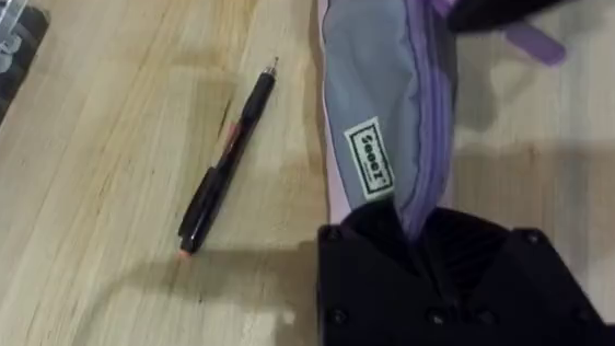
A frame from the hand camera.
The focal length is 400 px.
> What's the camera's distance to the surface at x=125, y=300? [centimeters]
22.7cm
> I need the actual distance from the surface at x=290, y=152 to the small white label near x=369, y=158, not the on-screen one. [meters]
0.078m
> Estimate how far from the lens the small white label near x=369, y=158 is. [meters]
0.198m
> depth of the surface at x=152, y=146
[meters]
0.259m
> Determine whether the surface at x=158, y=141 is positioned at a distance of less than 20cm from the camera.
no
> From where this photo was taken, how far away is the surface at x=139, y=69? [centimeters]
27.8cm
